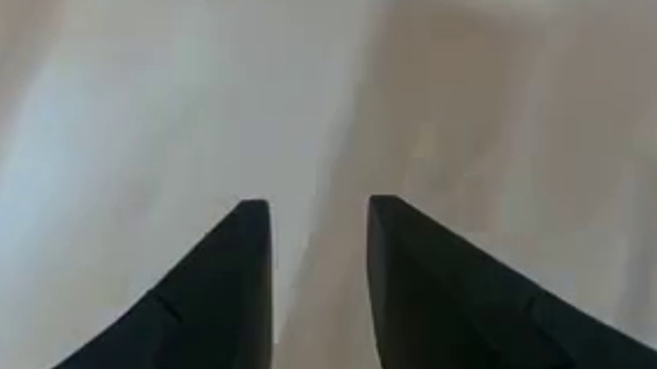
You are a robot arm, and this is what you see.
the point at (x=553, y=196) distance from lens (millimeters) = 224
sensor-to-point at (x=419, y=35) distance (millimeters) = 220
point-to-point distance the point at (x=509, y=233)–the point at (x=61, y=233) (millimeters) = 124
deeper object, the point at (x=507, y=291) vs the point at (x=518, y=175) = point at (x=518, y=175)
the point at (x=553, y=196) to the point at (x=518, y=175) dist (millimeters) = 12
